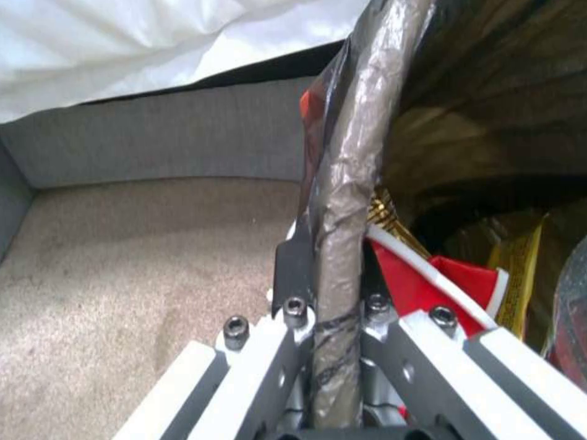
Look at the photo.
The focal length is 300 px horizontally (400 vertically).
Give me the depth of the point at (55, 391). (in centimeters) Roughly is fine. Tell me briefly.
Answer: 39 cm, roughly.
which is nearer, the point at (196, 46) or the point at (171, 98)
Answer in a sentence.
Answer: The point at (196, 46) is closer.
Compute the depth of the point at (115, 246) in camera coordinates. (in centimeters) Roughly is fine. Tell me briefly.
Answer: 52 cm.
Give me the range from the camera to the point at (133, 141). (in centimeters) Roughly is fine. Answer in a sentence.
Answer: The depth is 56 cm.
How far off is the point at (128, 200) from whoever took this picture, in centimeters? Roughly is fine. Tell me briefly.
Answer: 58 cm from the camera.
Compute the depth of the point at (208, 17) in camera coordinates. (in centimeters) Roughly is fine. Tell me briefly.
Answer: Looks like 30 cm.
